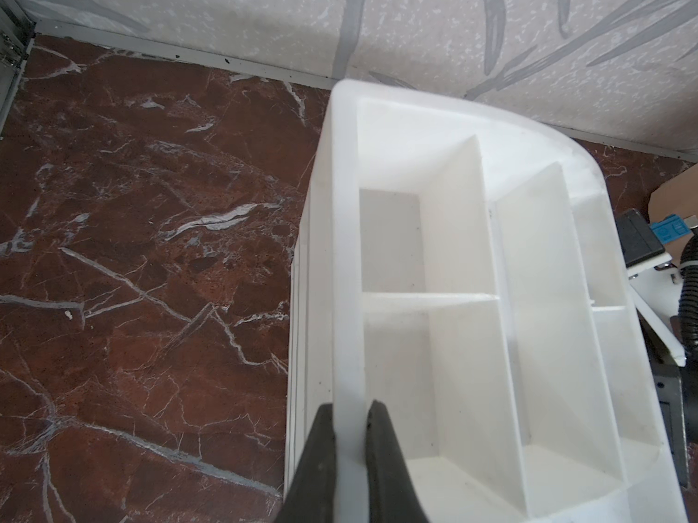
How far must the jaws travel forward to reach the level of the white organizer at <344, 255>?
1.5 centimeters.
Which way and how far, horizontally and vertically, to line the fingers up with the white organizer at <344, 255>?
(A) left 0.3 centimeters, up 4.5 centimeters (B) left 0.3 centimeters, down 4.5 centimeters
A
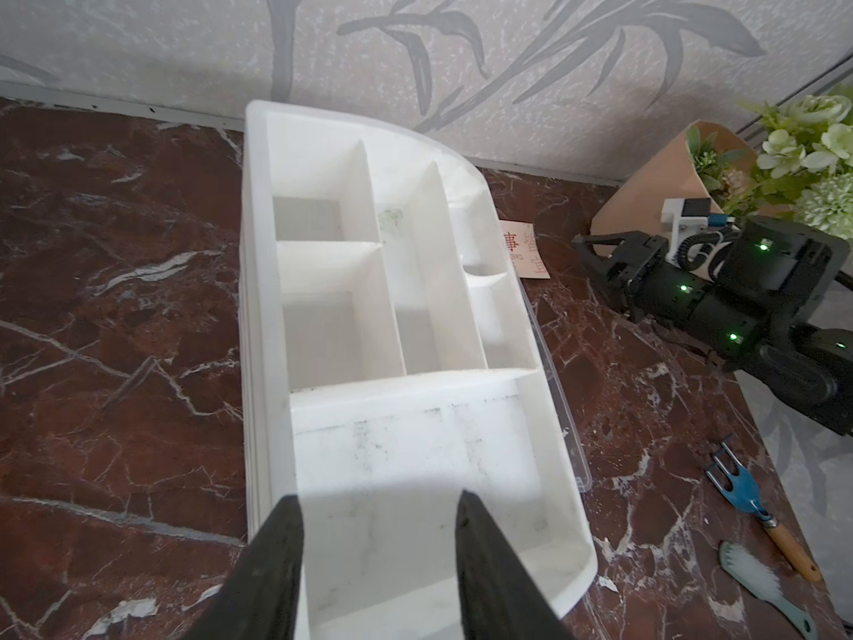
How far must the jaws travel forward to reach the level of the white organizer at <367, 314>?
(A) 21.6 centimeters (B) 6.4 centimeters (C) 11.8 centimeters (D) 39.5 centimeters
C
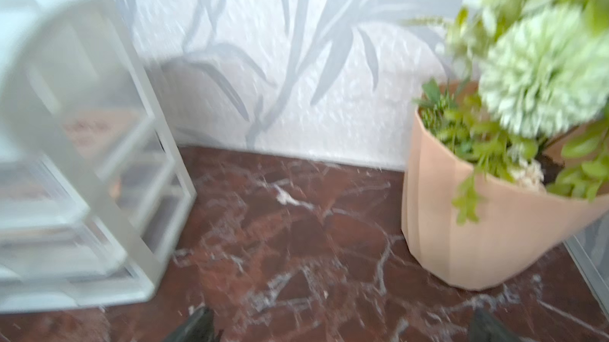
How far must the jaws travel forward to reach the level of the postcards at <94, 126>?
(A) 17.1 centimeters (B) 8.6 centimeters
A
